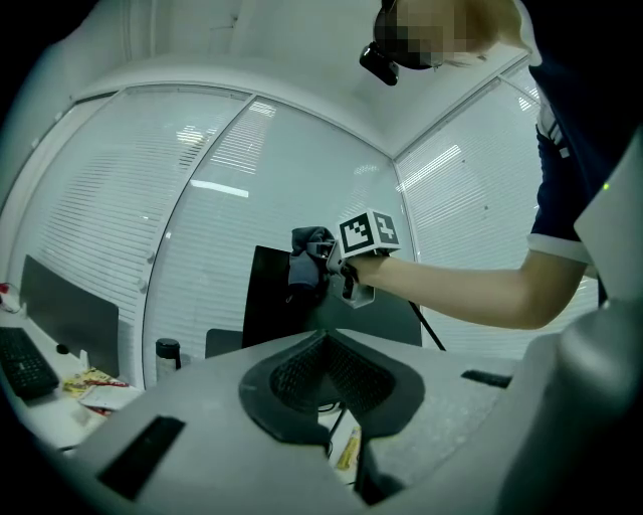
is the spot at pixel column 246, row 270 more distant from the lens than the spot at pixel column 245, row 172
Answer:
No.
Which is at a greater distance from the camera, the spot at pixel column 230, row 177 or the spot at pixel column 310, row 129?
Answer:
The spot at pixel column 310, row 129.
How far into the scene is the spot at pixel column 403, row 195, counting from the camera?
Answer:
42.8 inches.
